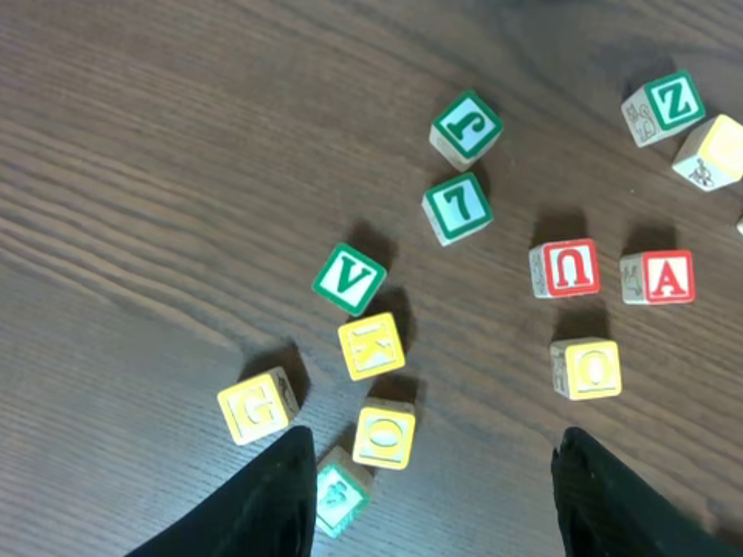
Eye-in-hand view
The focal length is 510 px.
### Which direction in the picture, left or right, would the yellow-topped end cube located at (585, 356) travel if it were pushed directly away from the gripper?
right

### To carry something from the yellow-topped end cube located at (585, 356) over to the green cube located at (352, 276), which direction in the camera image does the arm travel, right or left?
left

